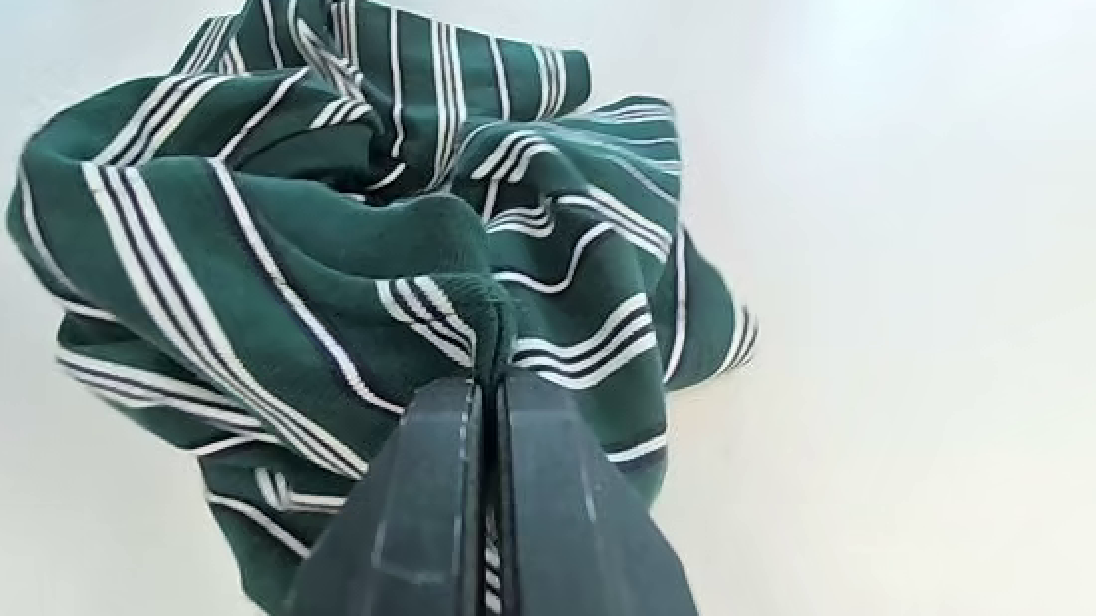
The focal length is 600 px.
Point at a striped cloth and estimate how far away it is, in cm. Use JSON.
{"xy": [220, 296], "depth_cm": 12.3}
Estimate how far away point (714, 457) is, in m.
0.15
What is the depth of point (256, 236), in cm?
12.7
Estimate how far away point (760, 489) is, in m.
0.15
